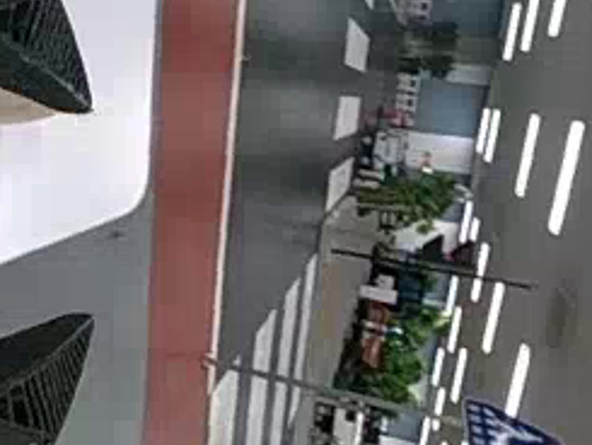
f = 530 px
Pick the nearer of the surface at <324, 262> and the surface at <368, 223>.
The surface at <324, 262>.
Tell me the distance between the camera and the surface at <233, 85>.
308 cm.
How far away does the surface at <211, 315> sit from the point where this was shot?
338 cm.
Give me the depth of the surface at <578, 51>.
629 cm.
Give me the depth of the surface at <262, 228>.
413 cm.
